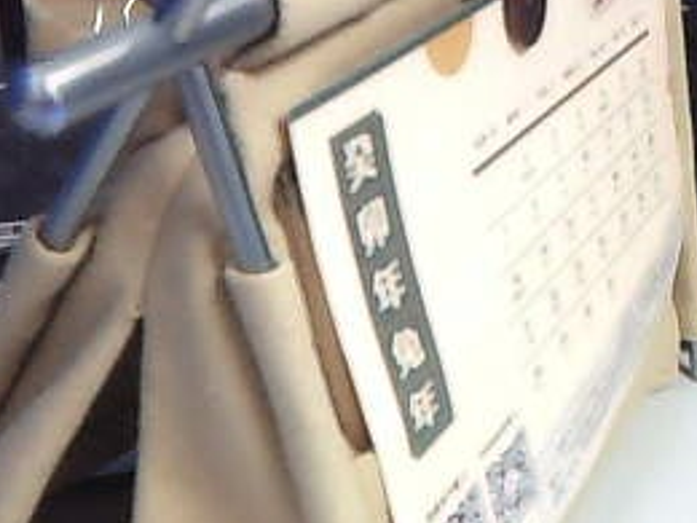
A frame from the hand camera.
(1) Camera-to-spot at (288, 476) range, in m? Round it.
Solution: 0.20 meters.
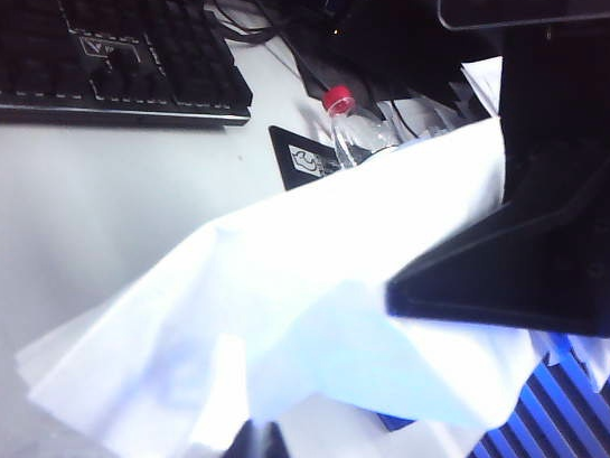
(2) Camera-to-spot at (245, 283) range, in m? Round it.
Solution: 0.13 meters.
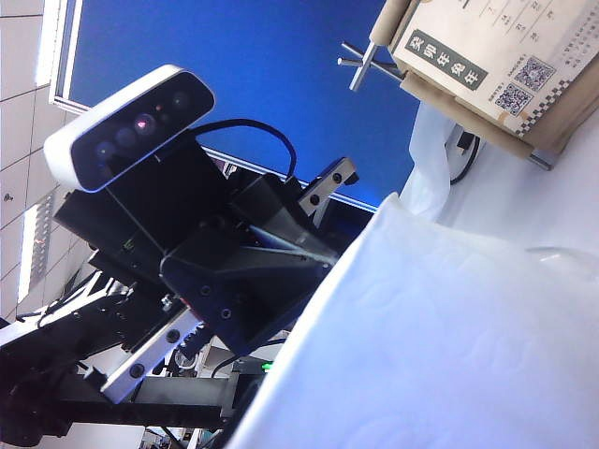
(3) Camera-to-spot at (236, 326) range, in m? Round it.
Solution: 0.20 meters.
